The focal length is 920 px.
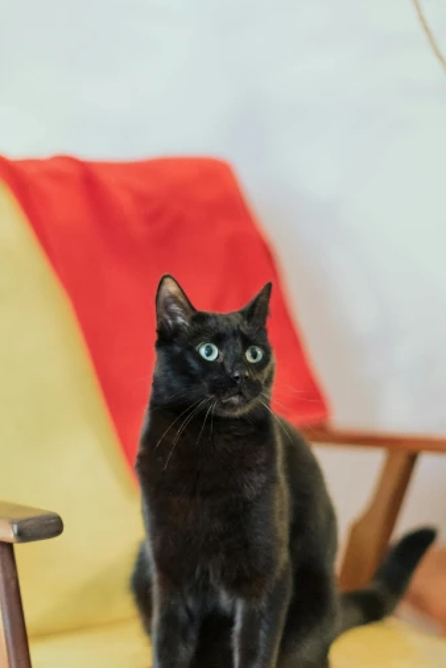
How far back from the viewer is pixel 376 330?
5.55 feet

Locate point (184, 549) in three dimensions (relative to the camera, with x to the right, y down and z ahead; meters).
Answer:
(-0.04, 0.22, 0.92)

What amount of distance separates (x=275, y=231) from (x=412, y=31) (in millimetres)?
449

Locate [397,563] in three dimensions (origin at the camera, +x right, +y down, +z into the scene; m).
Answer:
(0.23, 0.30, 1.19)

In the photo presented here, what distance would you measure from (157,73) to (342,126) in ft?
1.15

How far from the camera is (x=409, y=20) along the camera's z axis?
5.54 ft

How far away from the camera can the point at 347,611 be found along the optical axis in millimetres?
1120

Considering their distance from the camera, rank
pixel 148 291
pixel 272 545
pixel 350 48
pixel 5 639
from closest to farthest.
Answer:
pixel 5 639 < pixel 272 545 < pixel 148 291 < pixel 350 48

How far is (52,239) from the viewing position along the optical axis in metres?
1.26

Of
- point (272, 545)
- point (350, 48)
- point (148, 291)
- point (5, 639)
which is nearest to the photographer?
point (5, 639)

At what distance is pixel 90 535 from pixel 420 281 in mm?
844

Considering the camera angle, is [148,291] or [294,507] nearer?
[294,507]

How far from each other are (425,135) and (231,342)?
3.11ft

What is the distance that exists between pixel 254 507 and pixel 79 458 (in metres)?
0.36

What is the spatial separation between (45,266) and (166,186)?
0.73 feet

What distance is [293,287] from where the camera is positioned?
1.64 meters

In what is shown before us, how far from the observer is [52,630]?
1120mm

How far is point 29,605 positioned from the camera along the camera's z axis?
110cm

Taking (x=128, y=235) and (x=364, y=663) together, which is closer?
(x=364, y=663)

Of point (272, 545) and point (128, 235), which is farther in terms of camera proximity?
point (128, 235)

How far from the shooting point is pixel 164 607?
93 cm

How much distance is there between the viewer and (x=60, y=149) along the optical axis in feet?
4.88

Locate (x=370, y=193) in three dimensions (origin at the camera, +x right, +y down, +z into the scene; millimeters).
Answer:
(267, -254, 1680)
